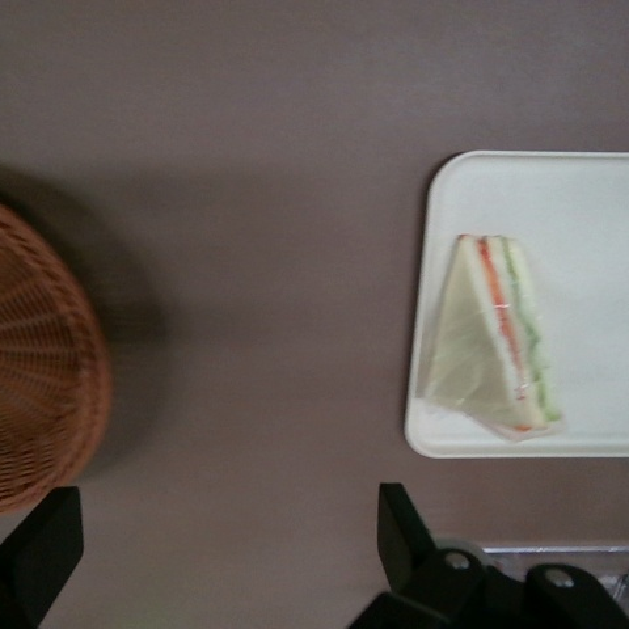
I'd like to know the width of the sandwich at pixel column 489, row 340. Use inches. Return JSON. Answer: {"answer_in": 3.4}
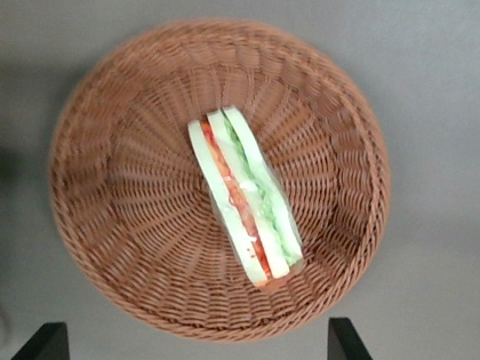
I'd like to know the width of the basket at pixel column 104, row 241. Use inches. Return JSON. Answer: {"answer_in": 11.4}
